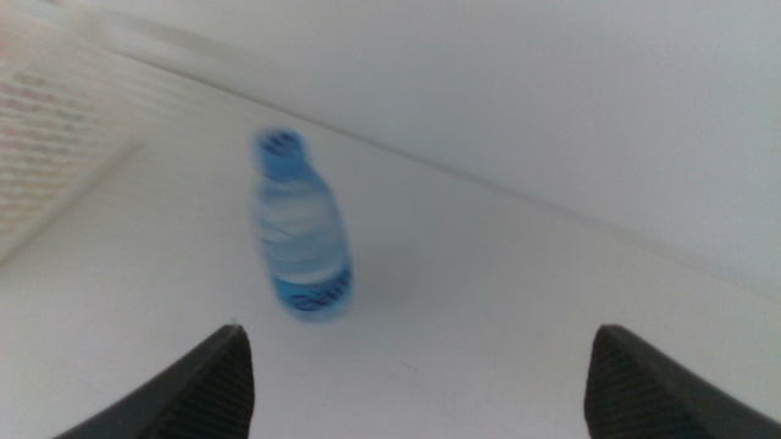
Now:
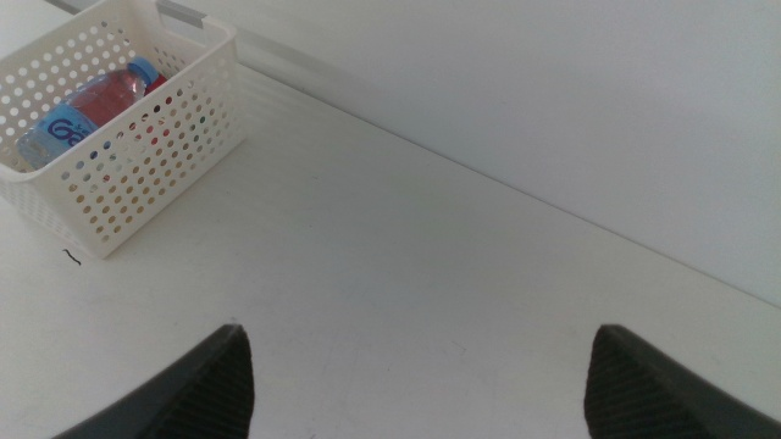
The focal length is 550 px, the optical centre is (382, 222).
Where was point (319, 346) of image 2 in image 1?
hidden
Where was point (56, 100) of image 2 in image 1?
out of view
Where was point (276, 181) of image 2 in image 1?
[172, 187]
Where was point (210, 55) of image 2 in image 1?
[67, 34]
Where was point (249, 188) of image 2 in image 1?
[138, 198]
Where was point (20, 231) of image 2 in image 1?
out of view
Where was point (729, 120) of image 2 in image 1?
[698, 63]
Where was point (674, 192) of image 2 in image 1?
[637, 159]
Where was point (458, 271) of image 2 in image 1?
[397, 275]
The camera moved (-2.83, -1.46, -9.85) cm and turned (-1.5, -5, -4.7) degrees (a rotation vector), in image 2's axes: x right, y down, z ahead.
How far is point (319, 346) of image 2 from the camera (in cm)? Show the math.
Same point in image 1: hidden, so can't triangulate
Depth ≈ 51.7 cm
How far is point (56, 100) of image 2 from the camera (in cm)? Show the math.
Same point in image 1: out of view, so can't triangulate
Depth ≈ 63.2 cm
